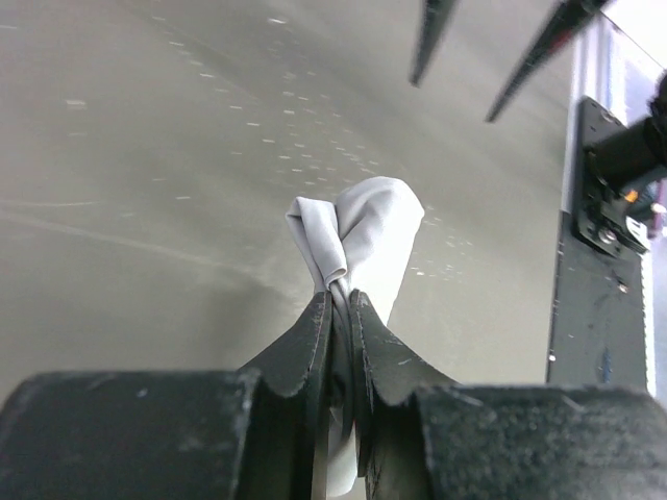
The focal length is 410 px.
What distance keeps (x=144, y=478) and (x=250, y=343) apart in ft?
0.675

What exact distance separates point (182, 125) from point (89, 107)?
51 mm

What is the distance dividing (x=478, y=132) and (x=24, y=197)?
0.349 meters

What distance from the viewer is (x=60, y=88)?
22.6 cm

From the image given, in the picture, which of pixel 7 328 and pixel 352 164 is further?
pixel 352 164

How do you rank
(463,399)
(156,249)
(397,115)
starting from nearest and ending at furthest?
(463,399), (156,249), (397,115)

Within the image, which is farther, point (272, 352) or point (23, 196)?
point (23, 196)

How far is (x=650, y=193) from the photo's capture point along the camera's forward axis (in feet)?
1.493

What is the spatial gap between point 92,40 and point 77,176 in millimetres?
92

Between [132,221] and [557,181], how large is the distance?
0.386 metres

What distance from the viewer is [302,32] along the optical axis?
320 mm

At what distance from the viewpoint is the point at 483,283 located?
32.1 centimetres

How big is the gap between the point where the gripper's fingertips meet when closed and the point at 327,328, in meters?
0.042

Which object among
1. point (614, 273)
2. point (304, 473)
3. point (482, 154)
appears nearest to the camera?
point (304, 473)

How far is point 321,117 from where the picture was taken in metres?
0.302

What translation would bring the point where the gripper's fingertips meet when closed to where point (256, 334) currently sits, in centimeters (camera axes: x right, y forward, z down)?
(-4.8, 8.2, 2.9)

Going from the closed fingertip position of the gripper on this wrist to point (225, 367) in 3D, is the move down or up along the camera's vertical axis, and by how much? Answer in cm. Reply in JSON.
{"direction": "down", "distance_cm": 4.4}

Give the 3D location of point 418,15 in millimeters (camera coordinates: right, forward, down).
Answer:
(78, 394, -230)

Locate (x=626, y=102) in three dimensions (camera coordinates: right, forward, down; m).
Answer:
(0.382, 0.534, -0.196)

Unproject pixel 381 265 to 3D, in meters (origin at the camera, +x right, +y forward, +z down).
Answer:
(0.016, 0.155, 0.005)

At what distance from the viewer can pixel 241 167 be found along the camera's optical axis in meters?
0.260

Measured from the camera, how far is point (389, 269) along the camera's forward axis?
0.158m

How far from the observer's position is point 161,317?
0.697 ft

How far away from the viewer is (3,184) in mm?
200

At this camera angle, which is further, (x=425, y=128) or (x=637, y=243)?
(x=637, y=243)

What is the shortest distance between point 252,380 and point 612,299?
438 millimetres

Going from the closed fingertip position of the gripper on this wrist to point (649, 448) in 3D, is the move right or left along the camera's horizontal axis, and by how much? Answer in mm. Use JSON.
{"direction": "right", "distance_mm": 22}
